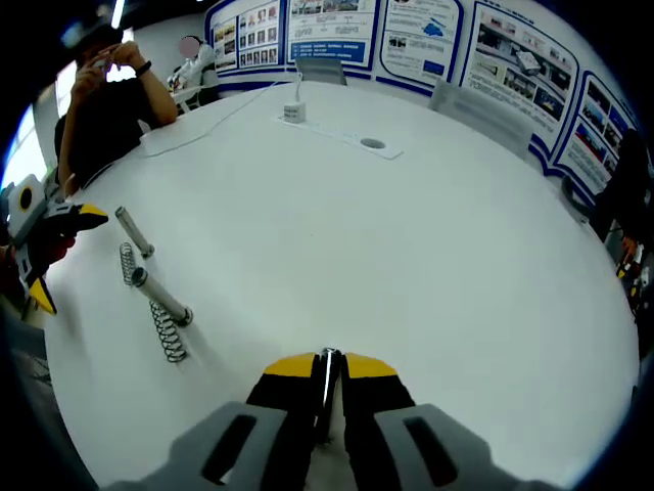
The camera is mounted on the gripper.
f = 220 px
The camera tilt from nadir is 40°.
